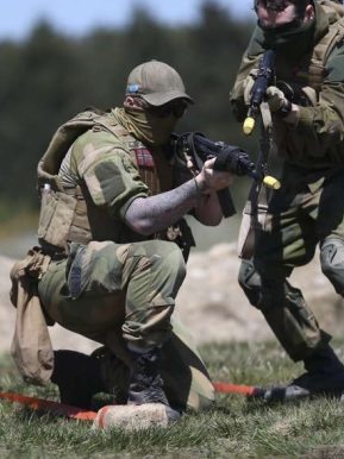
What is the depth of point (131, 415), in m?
13.820
